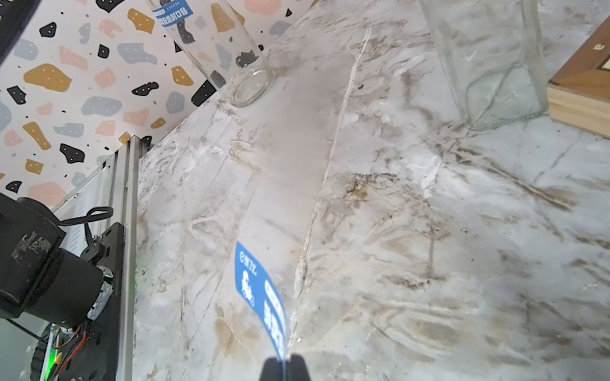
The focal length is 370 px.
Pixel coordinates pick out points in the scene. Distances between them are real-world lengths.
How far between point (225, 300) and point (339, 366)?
0.118 metres

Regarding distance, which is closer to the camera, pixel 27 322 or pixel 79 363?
pixel 79 363

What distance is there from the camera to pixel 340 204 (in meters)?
0.299

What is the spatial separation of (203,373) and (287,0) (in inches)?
20.92

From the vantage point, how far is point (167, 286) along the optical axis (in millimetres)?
359

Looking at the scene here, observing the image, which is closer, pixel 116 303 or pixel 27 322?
pixel 116 303

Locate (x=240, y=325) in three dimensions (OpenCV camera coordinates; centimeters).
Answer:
(-5.1, 9.6, 28.7)

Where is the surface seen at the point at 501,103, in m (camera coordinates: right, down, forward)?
(0.130, -0.055, 0.250)

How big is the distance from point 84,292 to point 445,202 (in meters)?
0.349

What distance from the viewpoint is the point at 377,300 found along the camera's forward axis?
0.792 ft

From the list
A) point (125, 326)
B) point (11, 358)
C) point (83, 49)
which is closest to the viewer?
point (125, 326)

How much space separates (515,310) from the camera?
20.0 centimetres

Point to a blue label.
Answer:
(258, 289)

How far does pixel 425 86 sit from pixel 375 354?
20.8cm

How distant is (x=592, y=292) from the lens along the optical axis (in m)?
0.187

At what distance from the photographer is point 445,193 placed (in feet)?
0.838

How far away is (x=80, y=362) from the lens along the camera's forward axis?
1.147 ft

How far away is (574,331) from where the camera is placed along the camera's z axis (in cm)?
18.4
